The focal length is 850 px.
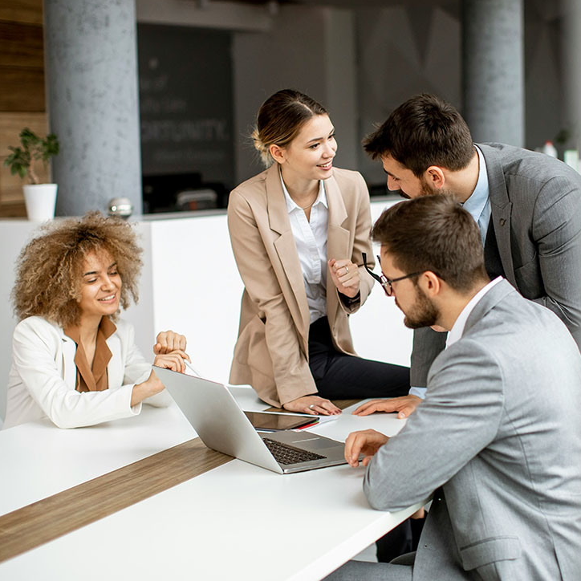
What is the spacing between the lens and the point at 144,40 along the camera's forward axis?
10.3 meters

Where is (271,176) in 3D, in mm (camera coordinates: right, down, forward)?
(-60, -364, 2734)

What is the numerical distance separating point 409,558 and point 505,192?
3.30 ft

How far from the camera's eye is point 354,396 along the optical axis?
105 inches

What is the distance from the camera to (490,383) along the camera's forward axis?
5.23 feet

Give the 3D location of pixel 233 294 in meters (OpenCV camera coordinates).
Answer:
(-0.30, 0.02, 4.53)

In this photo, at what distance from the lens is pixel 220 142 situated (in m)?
11.7

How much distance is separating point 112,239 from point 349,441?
3.91ft

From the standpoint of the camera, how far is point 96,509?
5.73 ft

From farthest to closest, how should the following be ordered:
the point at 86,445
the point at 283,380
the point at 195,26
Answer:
the point at 195,26
the point at 283,380
the point at 86,445

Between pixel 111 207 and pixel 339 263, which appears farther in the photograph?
pixel 111 207

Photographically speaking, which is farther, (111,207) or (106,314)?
(111,207)

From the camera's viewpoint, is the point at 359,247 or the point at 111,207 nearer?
the point at 359,247

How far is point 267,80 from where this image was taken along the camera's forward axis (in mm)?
11544

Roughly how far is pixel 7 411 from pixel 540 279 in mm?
1616

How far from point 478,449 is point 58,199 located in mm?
3365

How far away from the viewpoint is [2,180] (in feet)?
22.3

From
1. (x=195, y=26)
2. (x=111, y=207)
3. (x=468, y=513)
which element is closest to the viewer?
(x=468, y=513)

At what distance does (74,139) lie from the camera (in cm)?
440

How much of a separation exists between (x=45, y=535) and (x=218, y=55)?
10.3 meters

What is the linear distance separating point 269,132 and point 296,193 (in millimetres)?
215

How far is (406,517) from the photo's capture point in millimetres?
1742

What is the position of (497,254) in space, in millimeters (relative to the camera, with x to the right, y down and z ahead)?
(582, -101, 2405)
